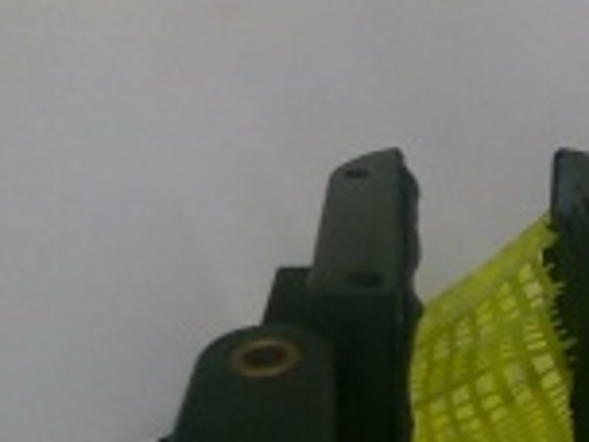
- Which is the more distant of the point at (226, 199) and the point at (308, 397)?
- The point at (226, 199).
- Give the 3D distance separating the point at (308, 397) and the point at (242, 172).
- Approx. 9.8 cm.
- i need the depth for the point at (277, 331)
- Approx. 7.5 cm.
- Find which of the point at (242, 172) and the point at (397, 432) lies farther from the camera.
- The point at (242, 172).
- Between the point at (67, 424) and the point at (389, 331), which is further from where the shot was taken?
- The point at (67, 424).
